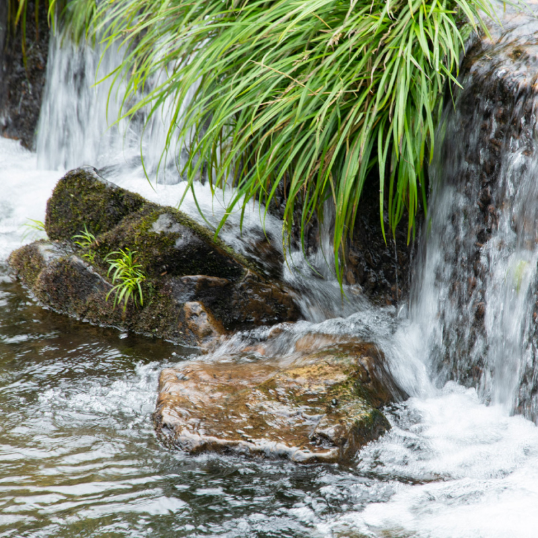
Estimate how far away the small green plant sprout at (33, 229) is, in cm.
1168.7
